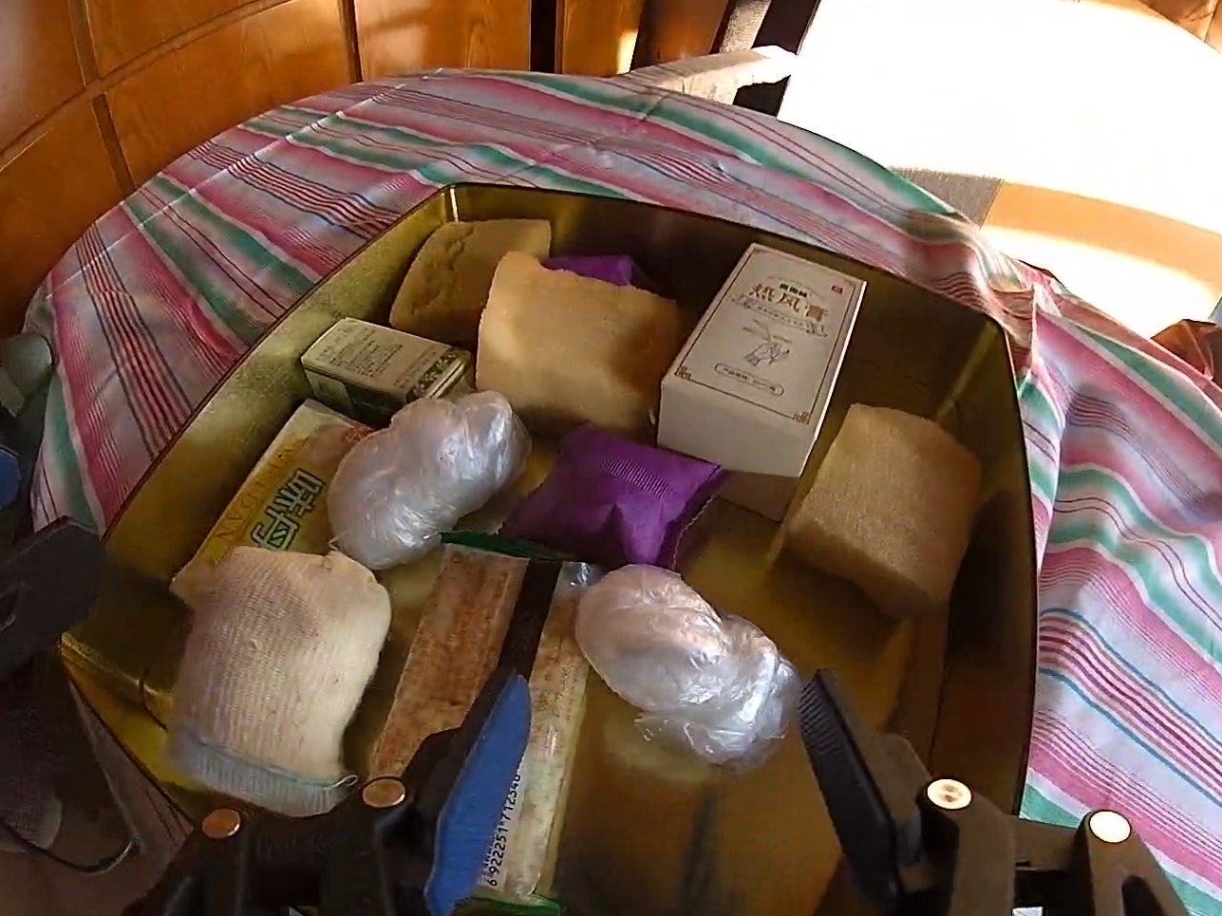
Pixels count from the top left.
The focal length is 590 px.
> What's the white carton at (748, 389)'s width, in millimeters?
51
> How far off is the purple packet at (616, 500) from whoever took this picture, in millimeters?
173
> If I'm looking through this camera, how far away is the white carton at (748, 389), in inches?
7.0
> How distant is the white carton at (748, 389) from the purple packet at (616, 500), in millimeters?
54
